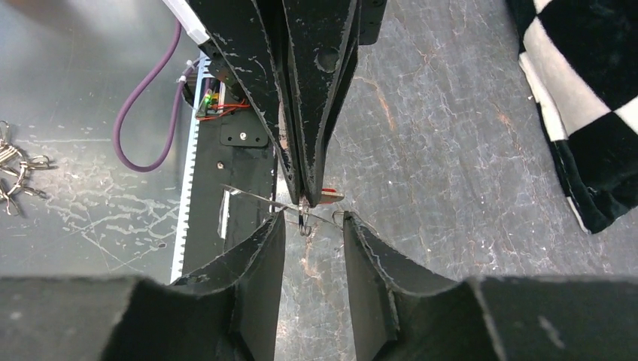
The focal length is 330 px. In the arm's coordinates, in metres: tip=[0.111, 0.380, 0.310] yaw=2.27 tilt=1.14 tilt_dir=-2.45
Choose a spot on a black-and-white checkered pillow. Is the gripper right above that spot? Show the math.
Black-and-white checkered pillow: at (578, 33)
Going straight down, the gripper lands at: (313, 248)
Offset right in the picture ≈ 0.322 m
Offset up in the picture ≈ 0.251 m
Picture right, in the arm's axes = (cos(yaw), sin(yaw)) = (cos(2.27), sin(2.27)) = (-0.644, 0.765)
Picture up, in the arm's axes = (-sin(yaw), cos(yaw)) = (-0.765, -0.644)
Move = offset right × picture right + offset up × picture up = 0.322 × (-0.644, 0.765) + 0.251 × (-0.765, -0.644) = (-0.399, 0.085) m
New position = tip + move = (0.111, 0.380) + (-0.399, 0.085) = (-0.288, 0.465) m
Distance to move = √((-0.399)² + 0.085²) = 0.408 m
Lined up (within 0.02 m)? 0.408 ≥ 0.02, so no
